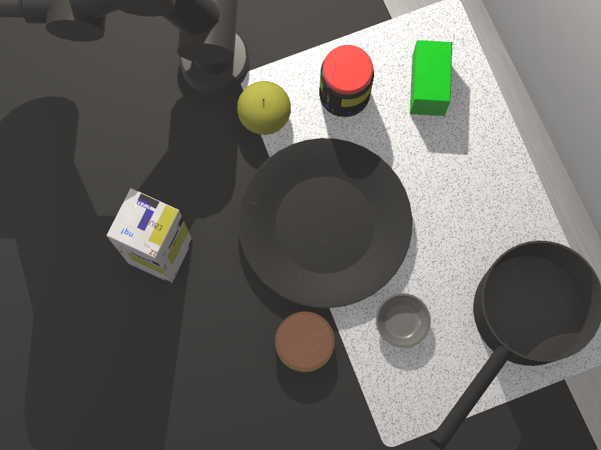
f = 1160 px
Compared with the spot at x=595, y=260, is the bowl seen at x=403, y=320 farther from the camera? no
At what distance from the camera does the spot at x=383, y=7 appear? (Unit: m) around 1.80 m
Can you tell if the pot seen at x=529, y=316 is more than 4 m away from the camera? no
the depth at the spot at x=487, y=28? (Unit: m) around 2.45 m
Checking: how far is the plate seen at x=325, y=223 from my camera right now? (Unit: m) around 1.72 m
